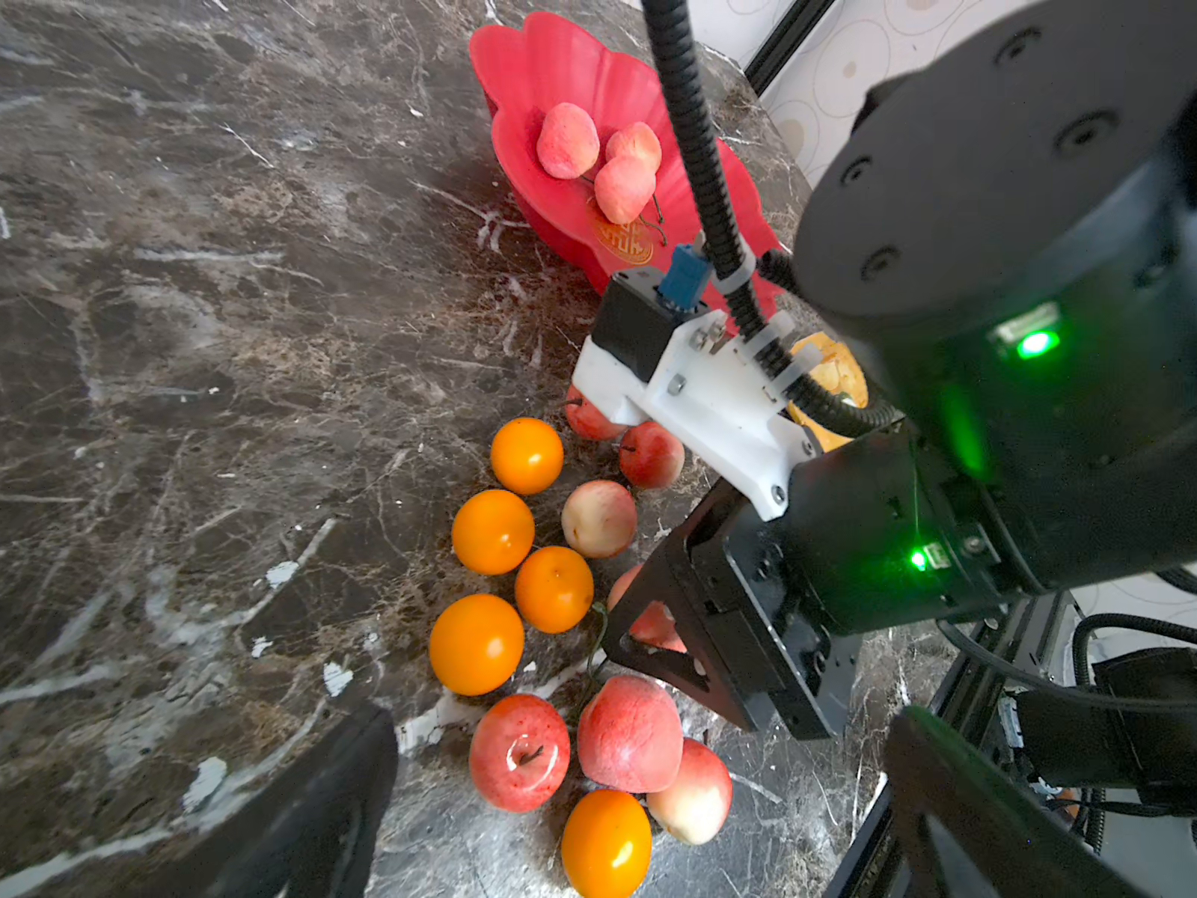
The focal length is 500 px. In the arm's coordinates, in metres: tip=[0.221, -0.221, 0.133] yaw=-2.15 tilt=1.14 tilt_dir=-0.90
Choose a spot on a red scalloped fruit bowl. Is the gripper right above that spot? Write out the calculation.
Red scalloped fruit bowl: pixel (538, 66)
Going straight down, the gripper lands at: (443, 761)
Error right in the picture ≈ -0.027 m (measured in the arm's xy plane; from this camera angle, the point appears right of the landing spot)
Error up in the picture ≈ 0.380 m
Picture right, in the arm's axes = (cos(yaw), sin(yaw)) = (cos(-2.15), sin(-2.15)) = (-0.547, -0.837)
Picture up, in the arm's axes = (-sin(yaw), cos(yaw)) = (0.837, -0.547)
Move = error right × picture right + error up × picture up = -0.027 × (-0.547, -0.837) + 0.380 × (0.837, -0.547) = (0.333, -0.185) m
Target = tip + move = (0.221, -0.221) + (0.333, -0.185) = (0.554, -0.406) m
Distance to move = √(0.333² + (-0.185)²) = 0.381 m
Lined up (within 0.02 m)? 0.381 ≥ 0.02, so no
